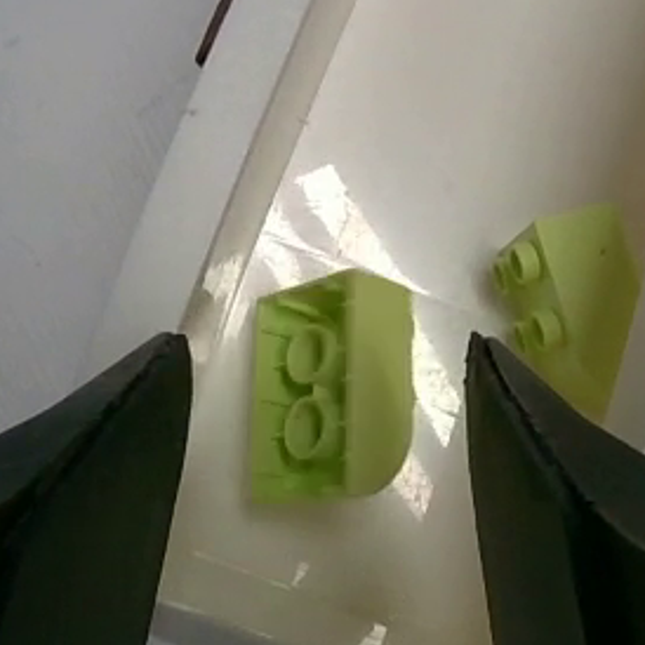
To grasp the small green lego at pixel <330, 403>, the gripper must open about 3 centimeters.
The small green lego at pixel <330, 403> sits 19 centimeters from the camera.
